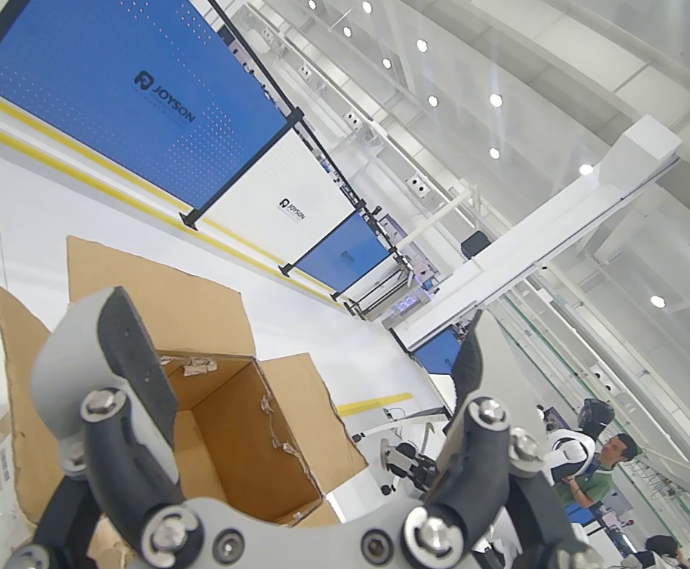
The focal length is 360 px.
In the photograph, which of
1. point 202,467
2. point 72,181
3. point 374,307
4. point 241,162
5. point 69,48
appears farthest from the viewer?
point 374,307

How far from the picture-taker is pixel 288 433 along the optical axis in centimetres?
51.1

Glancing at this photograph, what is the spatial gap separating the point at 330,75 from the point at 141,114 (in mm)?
8063

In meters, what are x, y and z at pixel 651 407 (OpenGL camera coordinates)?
(6.365, -2.553, -7.537)

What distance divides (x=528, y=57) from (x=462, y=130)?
1853mm

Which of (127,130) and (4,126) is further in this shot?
(127,130)

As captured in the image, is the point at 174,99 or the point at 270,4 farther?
the point at 270,4

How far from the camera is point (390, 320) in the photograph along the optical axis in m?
7.000

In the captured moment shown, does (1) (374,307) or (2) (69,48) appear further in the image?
(1) (374,307)

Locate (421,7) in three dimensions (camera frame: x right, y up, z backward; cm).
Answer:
(181.4, 661.9, -862.7)

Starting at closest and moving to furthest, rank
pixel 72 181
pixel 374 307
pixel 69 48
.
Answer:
pixel 69 48 → pixel 72 181 → pixel 374 307

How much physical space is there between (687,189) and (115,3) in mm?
8841

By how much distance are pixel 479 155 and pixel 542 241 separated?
2.946 meters

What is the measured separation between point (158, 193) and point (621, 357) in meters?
9.397

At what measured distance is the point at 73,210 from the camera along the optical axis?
1.568 m

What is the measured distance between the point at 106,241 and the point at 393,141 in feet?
26.523

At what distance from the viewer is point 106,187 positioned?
1951mm

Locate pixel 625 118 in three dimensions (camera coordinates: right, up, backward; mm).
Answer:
(5160, 3064, -6795)

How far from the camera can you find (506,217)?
8.261 metres

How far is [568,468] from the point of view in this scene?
7.706ft

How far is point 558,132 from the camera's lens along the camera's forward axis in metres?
7.677

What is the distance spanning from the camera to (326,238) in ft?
12.780

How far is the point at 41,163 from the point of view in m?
1.572
